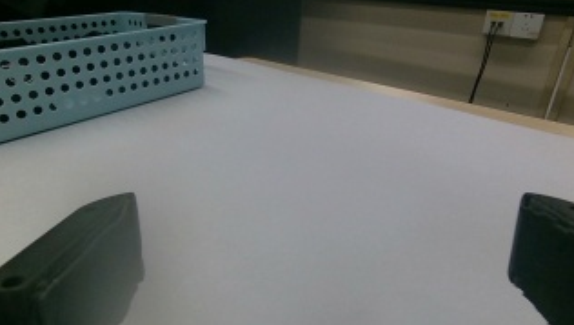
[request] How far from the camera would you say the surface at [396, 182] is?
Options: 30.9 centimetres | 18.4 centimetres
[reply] 30.9 centimetres
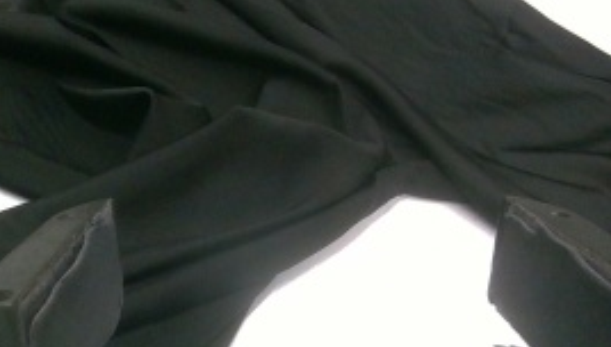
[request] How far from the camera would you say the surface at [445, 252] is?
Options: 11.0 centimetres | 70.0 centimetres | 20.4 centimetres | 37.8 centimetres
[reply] 20.4 centimetres
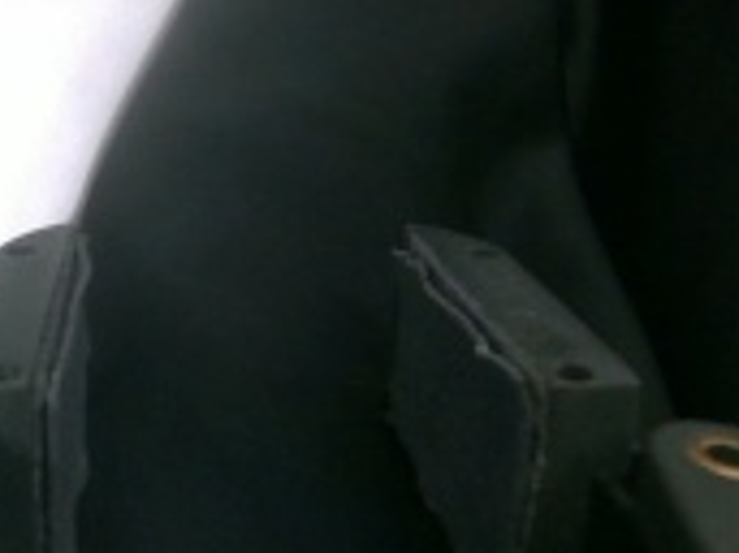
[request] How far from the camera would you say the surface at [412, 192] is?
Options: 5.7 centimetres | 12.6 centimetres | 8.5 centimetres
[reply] 12.6 centimetres
